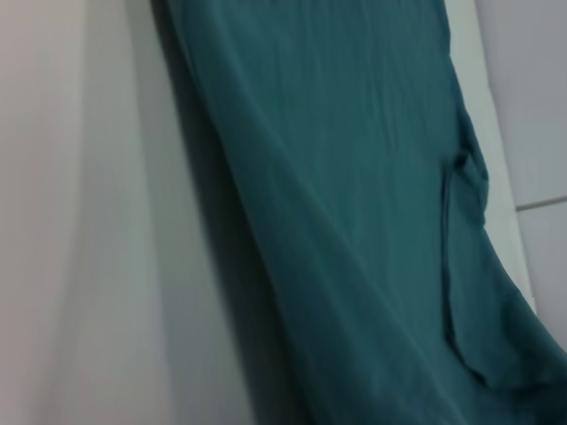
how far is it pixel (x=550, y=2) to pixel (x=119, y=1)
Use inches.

33.4

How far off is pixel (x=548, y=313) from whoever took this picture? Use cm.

84.2

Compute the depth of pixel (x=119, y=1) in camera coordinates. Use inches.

8.4

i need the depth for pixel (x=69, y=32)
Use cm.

19.0

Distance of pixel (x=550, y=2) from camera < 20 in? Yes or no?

No

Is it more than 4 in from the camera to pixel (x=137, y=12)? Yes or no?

Yes

